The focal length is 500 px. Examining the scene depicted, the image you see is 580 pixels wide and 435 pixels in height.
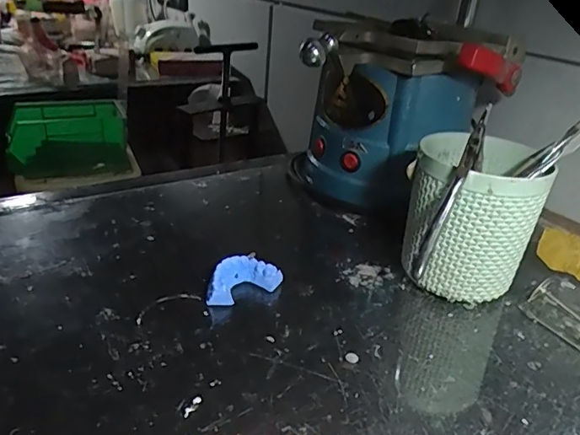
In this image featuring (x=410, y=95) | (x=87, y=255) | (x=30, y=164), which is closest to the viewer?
(x=87, y=255)

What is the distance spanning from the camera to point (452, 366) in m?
0.326

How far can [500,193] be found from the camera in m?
0.334

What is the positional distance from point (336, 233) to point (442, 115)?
153 mm

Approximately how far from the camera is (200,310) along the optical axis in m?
0.358

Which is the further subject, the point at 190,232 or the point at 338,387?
the point at 190,232

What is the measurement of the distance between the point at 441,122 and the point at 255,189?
206 millimetres

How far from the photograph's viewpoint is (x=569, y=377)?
327 millimetres

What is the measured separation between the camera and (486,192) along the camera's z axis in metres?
0.336

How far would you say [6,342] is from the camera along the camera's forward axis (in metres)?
0.313

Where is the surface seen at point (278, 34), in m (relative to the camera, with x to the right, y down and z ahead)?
(-0.023, -0.369, 1.006)

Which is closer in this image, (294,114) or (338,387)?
(338,387)

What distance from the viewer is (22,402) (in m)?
0.271

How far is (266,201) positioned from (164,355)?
0.790 feet

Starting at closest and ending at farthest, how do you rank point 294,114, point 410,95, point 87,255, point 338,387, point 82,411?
point 82,411
point 338,387
point 87,255
point 410,95
point 294,114

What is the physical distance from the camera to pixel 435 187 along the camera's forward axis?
0.358m

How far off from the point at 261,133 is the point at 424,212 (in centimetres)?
60.1

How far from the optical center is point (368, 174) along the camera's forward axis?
496 mm

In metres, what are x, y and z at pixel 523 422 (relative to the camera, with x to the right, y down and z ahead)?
(0.136, 0.119, 0.289)

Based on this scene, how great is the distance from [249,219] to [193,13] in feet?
2.817

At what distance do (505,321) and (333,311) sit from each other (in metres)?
0.130

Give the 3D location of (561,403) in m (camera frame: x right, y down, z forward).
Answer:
(0.168, 0.115, 0.307)
